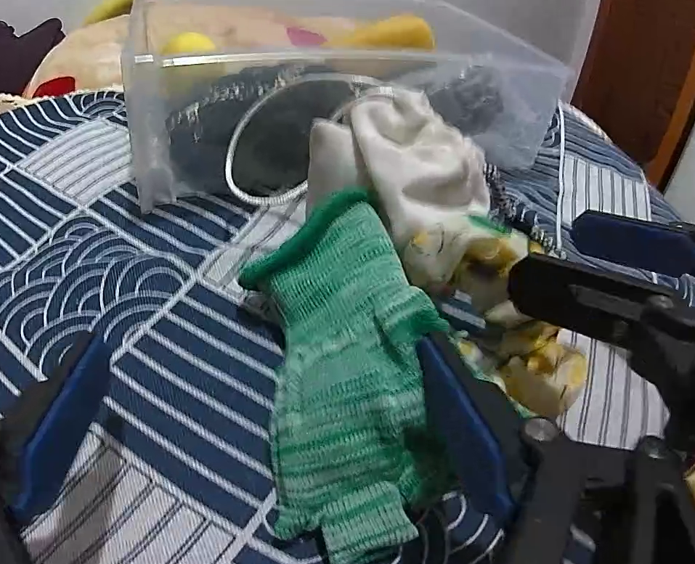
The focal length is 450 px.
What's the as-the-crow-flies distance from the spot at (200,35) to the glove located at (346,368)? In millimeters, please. 235 mm
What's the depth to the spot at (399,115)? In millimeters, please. 160 mm
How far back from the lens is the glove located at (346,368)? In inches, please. 4.8 in
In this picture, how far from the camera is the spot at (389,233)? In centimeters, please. 14.8 cm
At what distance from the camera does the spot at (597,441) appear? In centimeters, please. 14.7 cm
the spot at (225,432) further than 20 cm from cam no
